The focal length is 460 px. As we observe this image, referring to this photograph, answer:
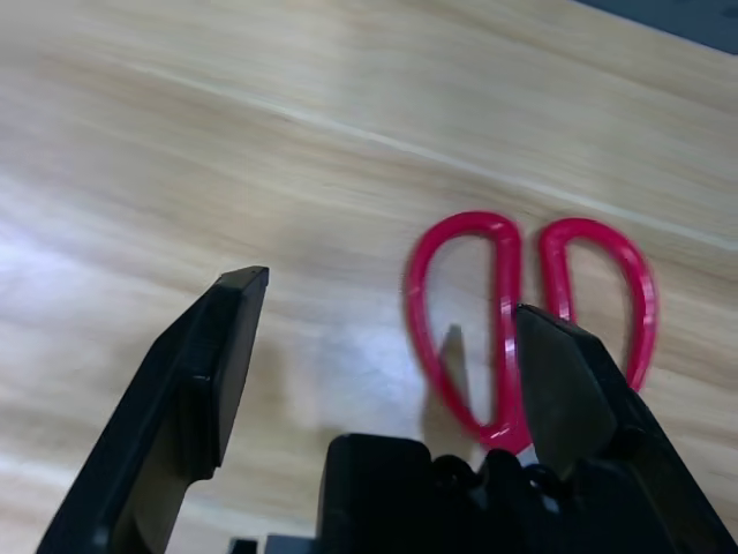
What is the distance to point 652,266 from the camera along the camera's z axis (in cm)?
16.7

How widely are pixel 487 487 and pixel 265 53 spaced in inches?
7.06

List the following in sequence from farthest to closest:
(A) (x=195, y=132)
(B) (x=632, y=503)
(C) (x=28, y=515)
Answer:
(A) (x=195, y=132), (C) (x=28, y=515), (B) (x=632, y=503)

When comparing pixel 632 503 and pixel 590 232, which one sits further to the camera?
pixel 590 232

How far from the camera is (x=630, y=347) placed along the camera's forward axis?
0.159m

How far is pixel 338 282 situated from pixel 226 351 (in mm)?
75

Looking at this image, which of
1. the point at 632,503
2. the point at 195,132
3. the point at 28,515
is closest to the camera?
the point at 632,503

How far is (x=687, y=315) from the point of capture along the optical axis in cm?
16.3

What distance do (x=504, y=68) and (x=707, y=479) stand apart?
6.60 inches

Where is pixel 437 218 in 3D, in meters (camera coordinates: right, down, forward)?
(0.027, -0.022, 0.167)

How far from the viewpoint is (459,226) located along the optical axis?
16.1cm

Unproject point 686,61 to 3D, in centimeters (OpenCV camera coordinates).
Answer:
(13.9, -9.3, 19.4)

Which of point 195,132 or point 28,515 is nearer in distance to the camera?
point 28,515

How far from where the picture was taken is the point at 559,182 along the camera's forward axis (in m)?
0.174

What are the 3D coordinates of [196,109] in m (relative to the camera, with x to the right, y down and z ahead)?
(-0.065, -0.065, 0.175)

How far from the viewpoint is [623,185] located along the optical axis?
17.6 cm

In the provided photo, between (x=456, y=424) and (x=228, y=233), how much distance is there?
0.102m

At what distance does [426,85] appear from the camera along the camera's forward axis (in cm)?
18.3

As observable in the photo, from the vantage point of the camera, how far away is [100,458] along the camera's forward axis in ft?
0.208

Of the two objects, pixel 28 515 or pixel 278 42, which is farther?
pixel 278 42

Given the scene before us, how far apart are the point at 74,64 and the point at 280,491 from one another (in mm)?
178

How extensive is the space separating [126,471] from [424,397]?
0.103 metres

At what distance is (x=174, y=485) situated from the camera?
77 millimetres
